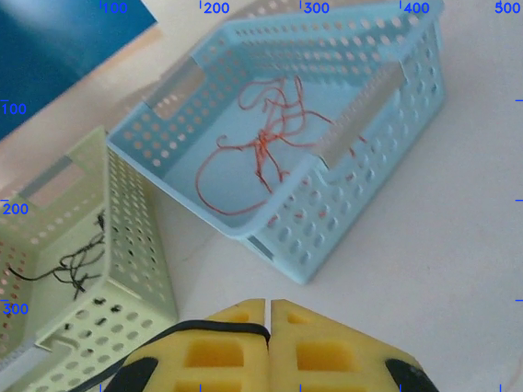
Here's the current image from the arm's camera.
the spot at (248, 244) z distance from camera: 21 cm
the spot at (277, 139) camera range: 37 cm
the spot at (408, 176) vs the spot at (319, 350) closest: the spot at (319, 350)
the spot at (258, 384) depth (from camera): 6 cm
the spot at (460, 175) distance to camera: 24 cm
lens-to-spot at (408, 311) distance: 20 cm
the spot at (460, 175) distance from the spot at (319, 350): 21 cm
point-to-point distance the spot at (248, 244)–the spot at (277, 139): 18 cm
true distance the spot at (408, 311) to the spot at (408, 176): 10 cm
